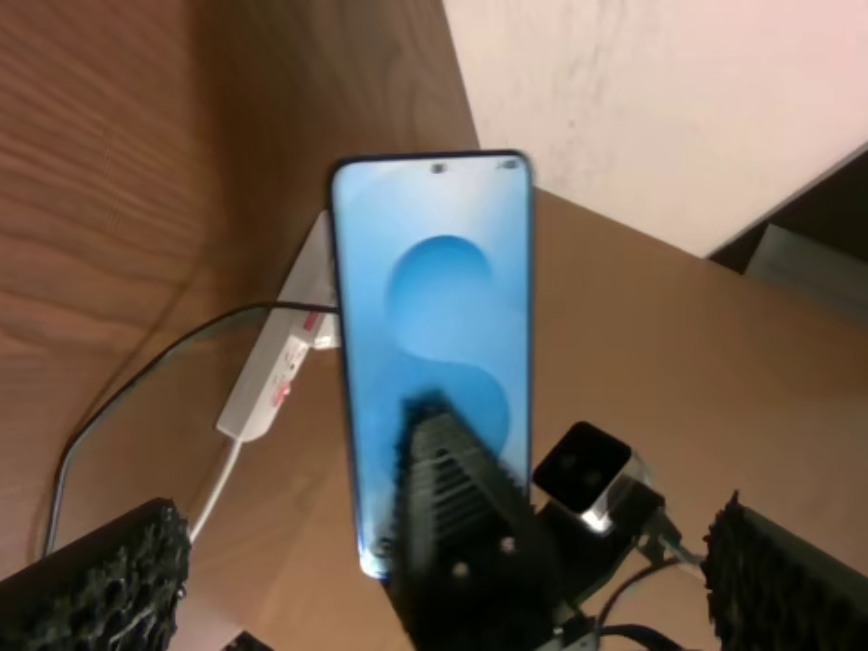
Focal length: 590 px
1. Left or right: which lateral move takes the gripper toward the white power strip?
Left
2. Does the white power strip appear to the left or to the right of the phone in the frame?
Left
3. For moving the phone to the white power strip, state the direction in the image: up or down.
Down
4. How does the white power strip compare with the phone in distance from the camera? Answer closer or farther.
Farther
